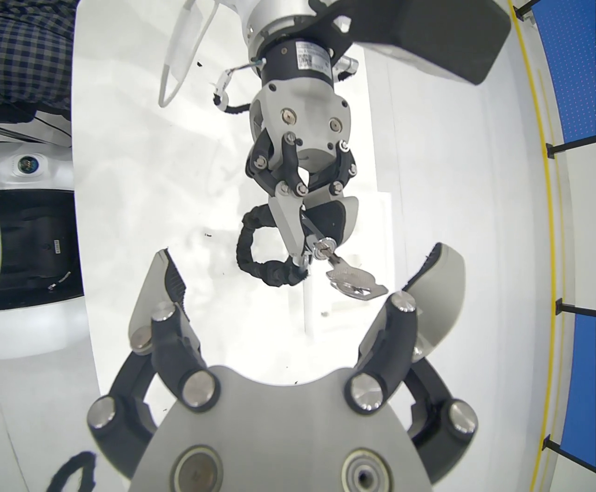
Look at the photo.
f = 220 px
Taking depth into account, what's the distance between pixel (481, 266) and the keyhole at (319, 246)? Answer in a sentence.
The Euclidean distance from pixel (481, 266) to the keyhole at (319, 246) measures 198.2 cm.
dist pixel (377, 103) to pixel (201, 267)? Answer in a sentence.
The real-world distance between pixel (377, 103) and pixel (201, 267) is approximately 142.1 cm.
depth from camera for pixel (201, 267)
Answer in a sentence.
The scene depth at pixel (201, 267) is 41.6 cm.
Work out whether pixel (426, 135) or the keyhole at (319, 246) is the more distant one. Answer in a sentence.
Of the two, pixel (426, 135) and the keyhole at (319, 246), the farther is pixel (426, 135).
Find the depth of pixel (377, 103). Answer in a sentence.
In camera coordinates, pixel (377, 103) has a depth of 130.5 cm.
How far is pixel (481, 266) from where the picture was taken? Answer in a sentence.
From where the picture was taken, pixel (481, 266) is about 155.7 cm away.
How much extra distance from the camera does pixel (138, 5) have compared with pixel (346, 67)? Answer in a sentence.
Taking pixel (346, 67) as the reference, pixel (138, 5) is farther away by 17.9 cm.
